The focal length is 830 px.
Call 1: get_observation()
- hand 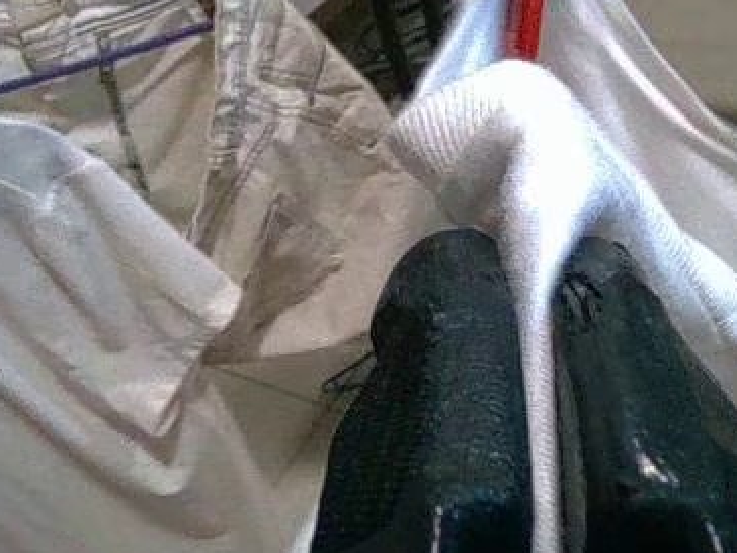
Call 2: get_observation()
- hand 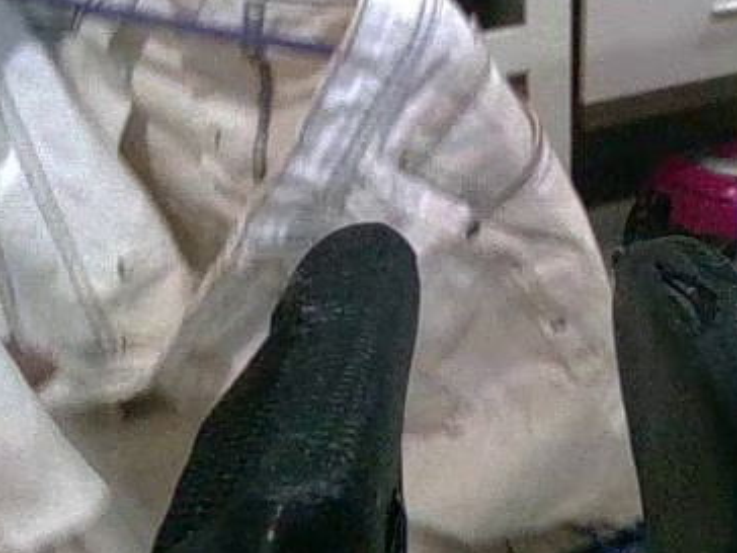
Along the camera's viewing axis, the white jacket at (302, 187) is 35 cm out.
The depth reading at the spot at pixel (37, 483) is 34 cm.
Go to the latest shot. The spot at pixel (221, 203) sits 49 cm from the camera.
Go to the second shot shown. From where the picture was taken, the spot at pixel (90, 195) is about 47 cm away.
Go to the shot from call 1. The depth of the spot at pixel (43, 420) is 57 cm.
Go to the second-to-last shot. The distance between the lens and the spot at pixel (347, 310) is 77 cm.
